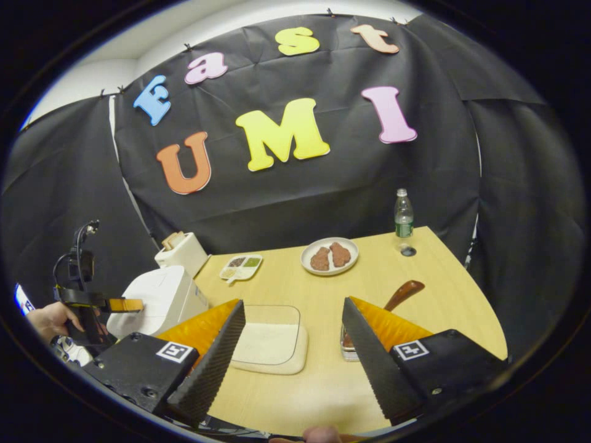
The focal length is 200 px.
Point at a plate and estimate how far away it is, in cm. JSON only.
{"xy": [326, 242], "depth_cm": 75.5}
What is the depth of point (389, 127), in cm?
66.3
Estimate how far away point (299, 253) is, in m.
0.770
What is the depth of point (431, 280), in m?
0.422
